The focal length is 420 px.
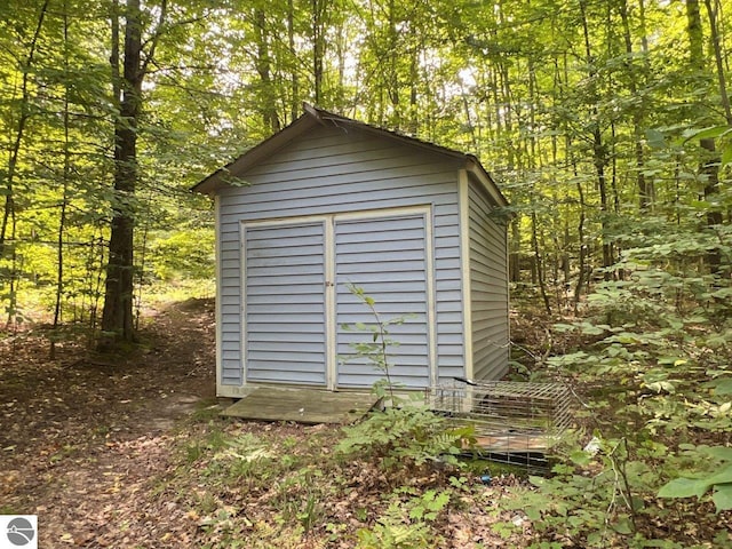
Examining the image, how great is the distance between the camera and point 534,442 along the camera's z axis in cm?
361

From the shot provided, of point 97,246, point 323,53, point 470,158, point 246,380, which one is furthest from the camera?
point 323,53

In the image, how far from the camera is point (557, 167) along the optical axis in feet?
27.6

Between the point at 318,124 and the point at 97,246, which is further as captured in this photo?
the point at 97,246

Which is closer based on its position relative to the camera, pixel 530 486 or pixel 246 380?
pixel 530 486

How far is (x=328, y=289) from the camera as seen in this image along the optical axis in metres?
5.53

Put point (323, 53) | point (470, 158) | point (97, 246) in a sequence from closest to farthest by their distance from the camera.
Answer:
point (470, 158), point (97, 246), point (323, 53)

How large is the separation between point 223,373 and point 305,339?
1.40m

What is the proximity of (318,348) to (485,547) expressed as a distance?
3.33 meters

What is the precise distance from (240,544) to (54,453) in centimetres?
275

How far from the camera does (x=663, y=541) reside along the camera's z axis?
2.11 metres

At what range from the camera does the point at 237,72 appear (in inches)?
377

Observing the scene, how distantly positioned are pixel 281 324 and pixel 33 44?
4622 millimetres

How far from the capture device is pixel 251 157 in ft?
19.0

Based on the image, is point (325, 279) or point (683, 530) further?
point (325, 279)

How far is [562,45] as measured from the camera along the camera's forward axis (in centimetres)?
846

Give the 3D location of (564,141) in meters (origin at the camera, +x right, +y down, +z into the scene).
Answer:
(5.47, -3.67, 11.63)

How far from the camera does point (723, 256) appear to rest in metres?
3.79

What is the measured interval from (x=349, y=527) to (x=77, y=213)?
22.8 ft

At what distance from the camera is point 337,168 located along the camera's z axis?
5.52m

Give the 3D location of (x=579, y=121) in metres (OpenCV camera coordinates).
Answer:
(3.60, -2.58, 7.13)

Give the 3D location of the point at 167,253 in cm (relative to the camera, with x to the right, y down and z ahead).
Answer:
(-447, -48, 952)

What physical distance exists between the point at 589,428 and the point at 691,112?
176 inches
